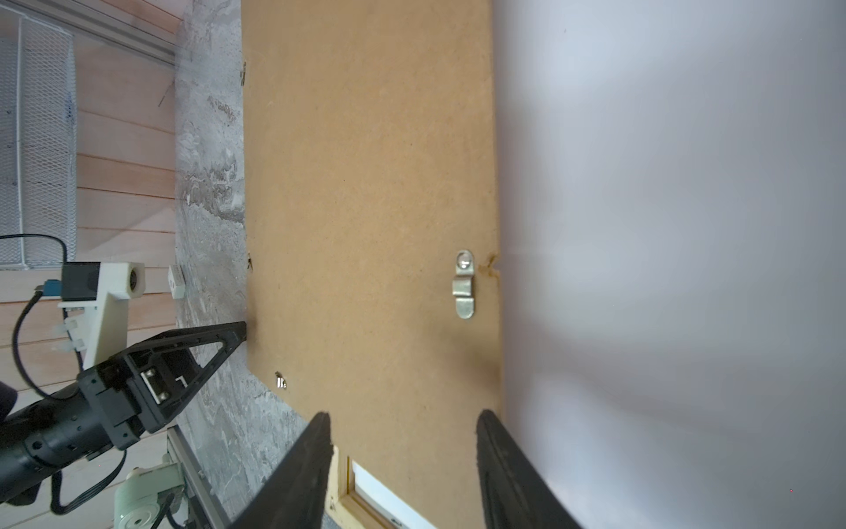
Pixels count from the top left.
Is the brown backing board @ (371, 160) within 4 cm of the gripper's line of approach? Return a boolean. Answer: False
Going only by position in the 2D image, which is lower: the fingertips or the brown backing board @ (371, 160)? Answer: The fingertips
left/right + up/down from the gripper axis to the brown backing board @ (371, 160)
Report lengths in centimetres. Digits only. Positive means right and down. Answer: (-1.4, -6.2)
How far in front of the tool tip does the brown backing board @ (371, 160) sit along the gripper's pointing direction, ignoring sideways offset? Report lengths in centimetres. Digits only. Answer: 9.1
